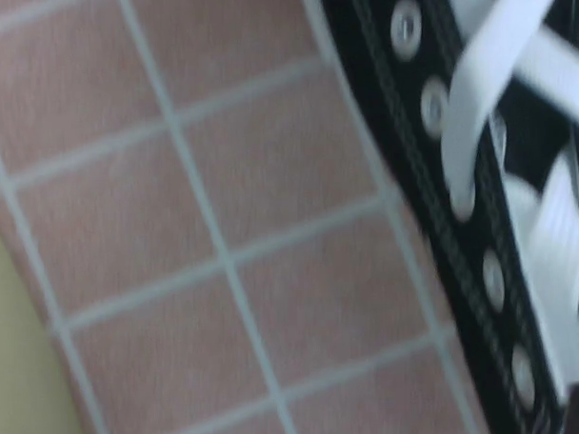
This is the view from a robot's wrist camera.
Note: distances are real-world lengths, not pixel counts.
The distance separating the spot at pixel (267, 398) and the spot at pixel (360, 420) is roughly 1.0 inches.
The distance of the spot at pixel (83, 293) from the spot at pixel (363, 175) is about 3.3 inches.
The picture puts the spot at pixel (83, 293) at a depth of 9.5 inches.
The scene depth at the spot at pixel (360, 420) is 9.3 inches.
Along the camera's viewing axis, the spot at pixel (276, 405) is 9.4 inches out.
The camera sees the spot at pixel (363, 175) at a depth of 9.4 inches.
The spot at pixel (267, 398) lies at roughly 9.4 inches from the camera.
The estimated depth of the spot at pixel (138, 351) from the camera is 9.5 inches.
